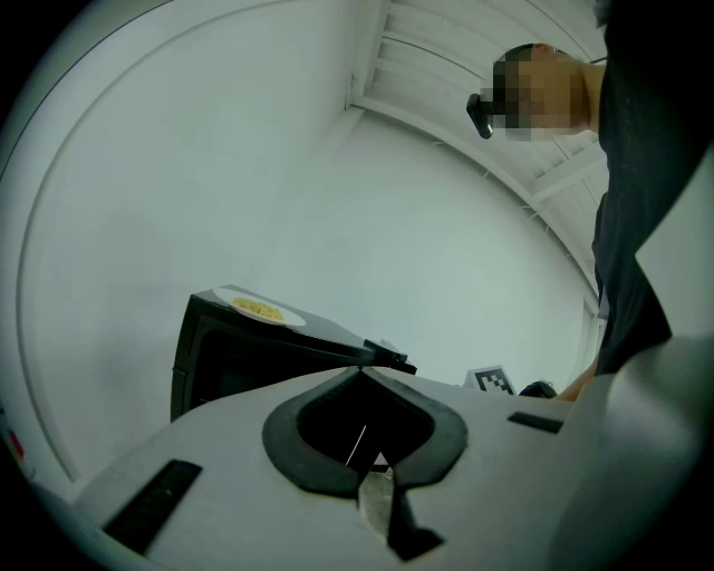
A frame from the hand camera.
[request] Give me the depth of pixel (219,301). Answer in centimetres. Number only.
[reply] 19.6
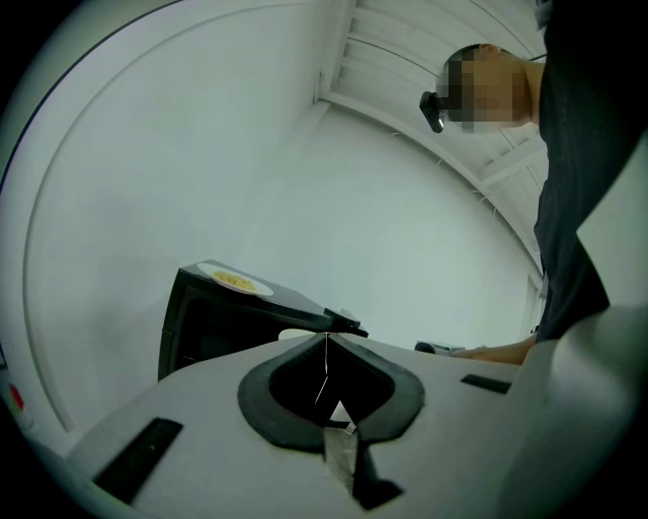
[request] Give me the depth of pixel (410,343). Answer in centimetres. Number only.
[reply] 109.3
